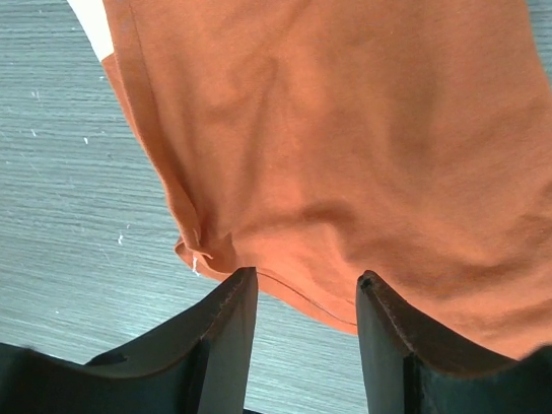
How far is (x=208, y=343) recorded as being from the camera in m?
0.085

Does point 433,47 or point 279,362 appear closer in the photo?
point 433,47

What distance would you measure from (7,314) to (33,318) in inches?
1.06

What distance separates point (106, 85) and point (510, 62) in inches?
6.89

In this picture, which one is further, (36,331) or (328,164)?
(36,331)

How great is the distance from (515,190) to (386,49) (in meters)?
0.070

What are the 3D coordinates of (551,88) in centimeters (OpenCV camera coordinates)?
(9.2, -3.9, 14.0)

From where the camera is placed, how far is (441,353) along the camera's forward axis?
74 mm

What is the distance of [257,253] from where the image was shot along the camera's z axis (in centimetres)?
20.8

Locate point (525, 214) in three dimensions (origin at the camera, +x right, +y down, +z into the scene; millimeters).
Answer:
(93, 3, 156)

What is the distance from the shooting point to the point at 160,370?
6.3 cm

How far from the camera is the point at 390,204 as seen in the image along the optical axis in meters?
0.177

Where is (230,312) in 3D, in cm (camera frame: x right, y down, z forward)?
(-1.0, 2.5, 10.5)

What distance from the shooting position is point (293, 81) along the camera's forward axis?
174 millimetres

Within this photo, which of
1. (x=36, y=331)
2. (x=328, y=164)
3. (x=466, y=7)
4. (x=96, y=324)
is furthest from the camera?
(x=36, y=331)

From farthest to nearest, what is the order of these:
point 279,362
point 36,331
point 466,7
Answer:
1. point 36,331
2. point 279,362
3. point 466,7

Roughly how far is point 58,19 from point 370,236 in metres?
0.173

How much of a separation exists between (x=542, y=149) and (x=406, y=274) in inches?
2.84

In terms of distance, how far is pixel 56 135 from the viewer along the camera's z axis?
0.242 meters

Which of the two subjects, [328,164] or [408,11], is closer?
[408,11]

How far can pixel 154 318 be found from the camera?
0.275 meters

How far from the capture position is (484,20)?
0.454 ft

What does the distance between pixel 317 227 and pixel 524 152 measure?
0.087 metres
